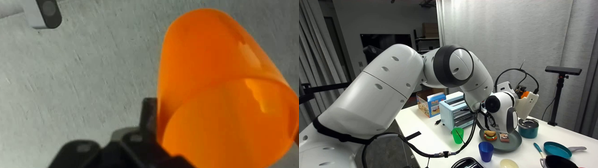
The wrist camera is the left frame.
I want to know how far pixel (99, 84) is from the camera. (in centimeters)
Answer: I'd estimate 90.6 cm.
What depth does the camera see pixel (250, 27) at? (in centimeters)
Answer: The camera is 89.3 cm from pixel (250, 27).
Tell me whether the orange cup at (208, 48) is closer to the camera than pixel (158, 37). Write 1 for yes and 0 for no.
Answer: 1
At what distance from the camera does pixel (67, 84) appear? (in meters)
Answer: 0.895 m or so.
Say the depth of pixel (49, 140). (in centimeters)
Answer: Maybe 94.4 cm.
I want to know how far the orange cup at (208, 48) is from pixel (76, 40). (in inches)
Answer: About 29.0 in, straight-line.
